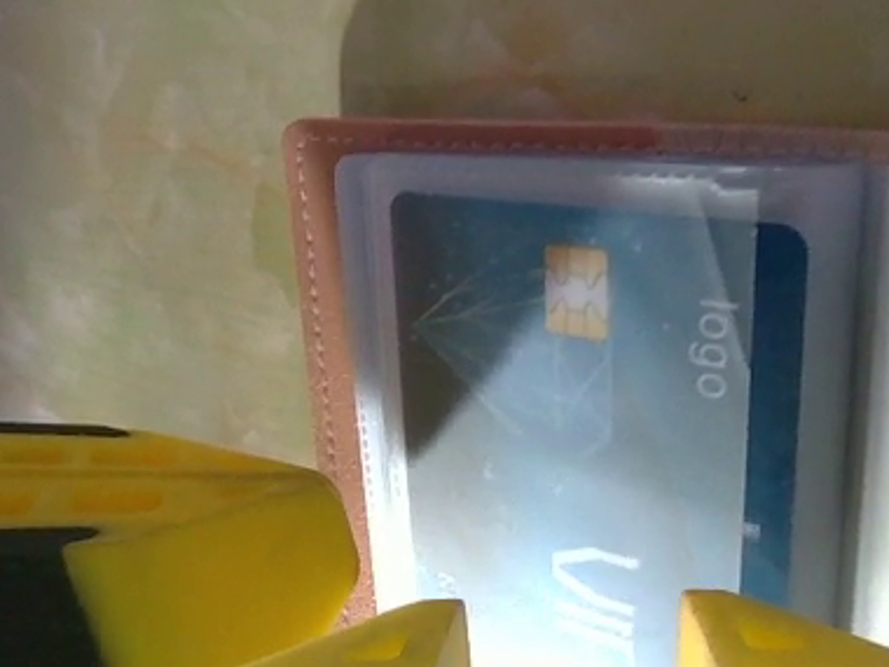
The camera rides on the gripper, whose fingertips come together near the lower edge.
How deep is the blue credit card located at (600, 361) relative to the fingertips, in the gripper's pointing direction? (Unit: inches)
The blue credit card located at (600, 361) is 1.0 in ahead.
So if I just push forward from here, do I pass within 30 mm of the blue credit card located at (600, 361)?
yes
